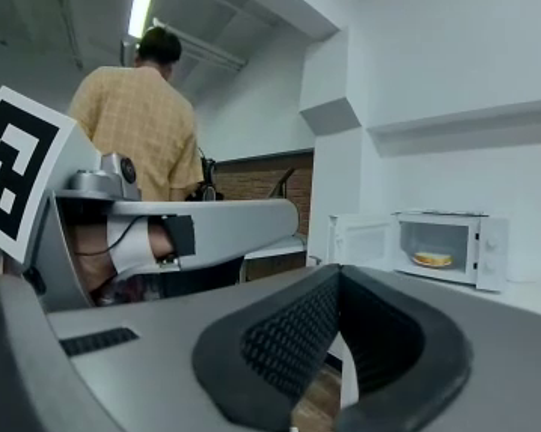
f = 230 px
The camera is separated from the surface at x=398, y=206 by 46 in.
Along the camera's viewing axis, the surface at x=338, y=238 is 27 in out.
Comparing how far the surface at x=492, y=137 and the surface at x=244, y=187 are from the camera, the farther is the surface at x=244, y=187.
In camera coordinates, the surface at x=504, y=154 has a depth of 25 in.
Between the surface at x=457, y=76 and the surface at x=175, y=76, the one closer to the camera is the surface at x=457, y=76.
